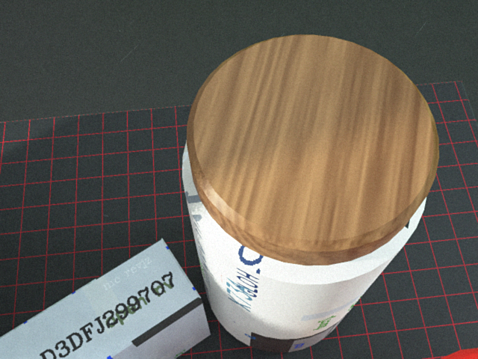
* **estimated depth of the jar near [302, 183]:** 13 cm
* **range the jar near [302, 183] to the spot at pixel [151, 294]:** 8 cm
* **closer: the spot at pixel [276, 45] or the spot at pixel [454, 60]:** the spot at pixel [276, 45]
* **distance from the spot at pixel [314, 277] to the spot at pixel [329, 68]:** 6 cm
* **true distance the spot at pixel [293, 304] to the spot at pixel [183, 295]:** 5 cm
* **depth order the spot at pixel [183, 295] vs the spot at pixel [314, 277] - farther:** the spot at pixel [183, 295]
